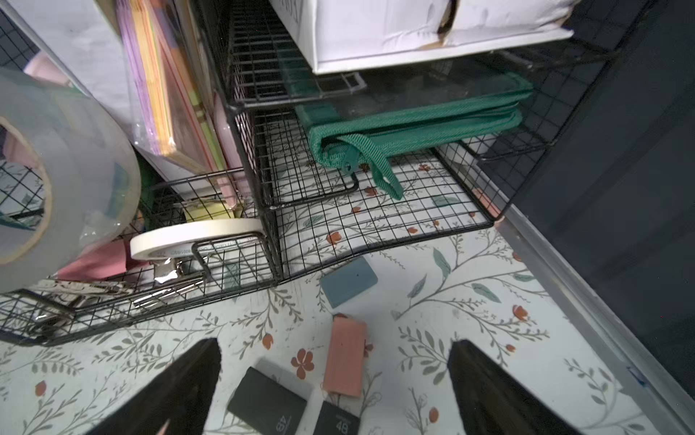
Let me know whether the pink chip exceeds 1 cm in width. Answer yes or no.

Yes.

